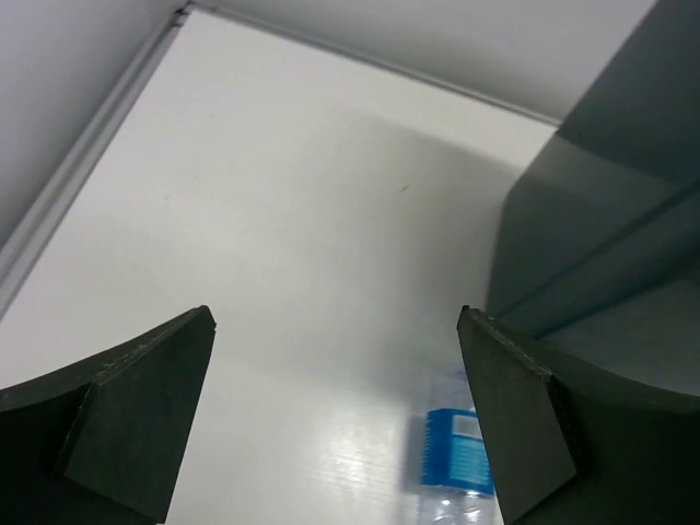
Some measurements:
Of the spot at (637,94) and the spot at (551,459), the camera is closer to the spot at (551,459).
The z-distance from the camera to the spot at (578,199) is thirty-seven centimetres.
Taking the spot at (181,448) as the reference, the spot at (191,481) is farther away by twenty-three centimetres.
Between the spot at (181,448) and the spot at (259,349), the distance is thirty centimetres.
